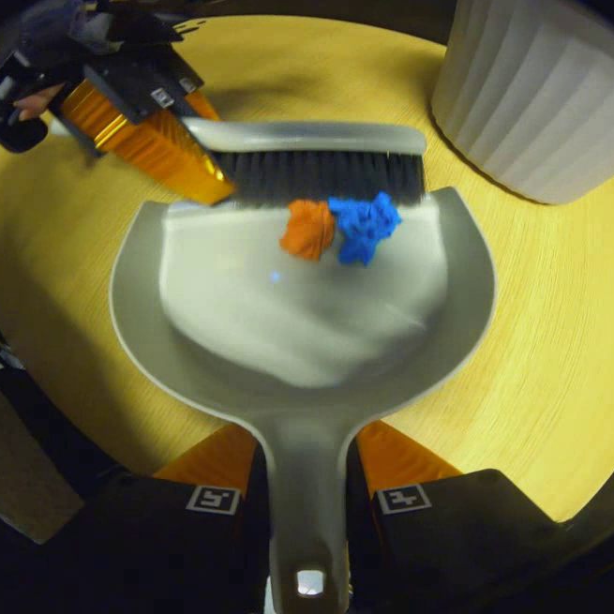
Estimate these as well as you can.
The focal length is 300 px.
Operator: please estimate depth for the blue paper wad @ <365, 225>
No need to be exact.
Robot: 0.18m.
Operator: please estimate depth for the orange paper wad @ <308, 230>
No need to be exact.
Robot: 0.18m.
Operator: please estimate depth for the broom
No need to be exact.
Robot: 0.17m.
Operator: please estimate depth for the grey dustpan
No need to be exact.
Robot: 0.18m.
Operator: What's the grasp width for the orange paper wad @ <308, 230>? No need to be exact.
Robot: 0.03m.
